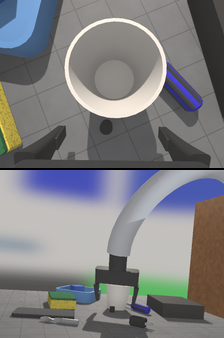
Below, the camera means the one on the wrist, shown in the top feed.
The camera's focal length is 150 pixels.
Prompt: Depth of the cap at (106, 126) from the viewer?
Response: 16.7 cm

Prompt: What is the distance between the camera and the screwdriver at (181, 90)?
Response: 16.5 cm

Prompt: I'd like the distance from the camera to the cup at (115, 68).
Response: 18.7 cm

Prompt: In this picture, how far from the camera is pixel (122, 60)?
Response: 18.4 cm

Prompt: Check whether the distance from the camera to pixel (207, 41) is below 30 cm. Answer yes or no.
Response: yes

